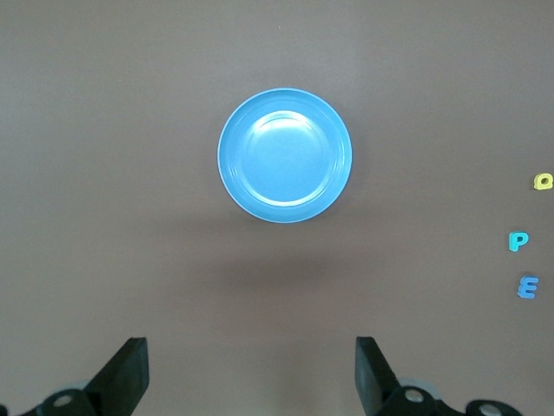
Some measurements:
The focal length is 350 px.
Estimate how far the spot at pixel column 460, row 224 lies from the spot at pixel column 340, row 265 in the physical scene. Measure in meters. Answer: about 0.202 meters
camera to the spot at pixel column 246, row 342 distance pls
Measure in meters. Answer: about 0.601 meters
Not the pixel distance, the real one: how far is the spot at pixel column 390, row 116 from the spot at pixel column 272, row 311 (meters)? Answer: about 0.364 meters
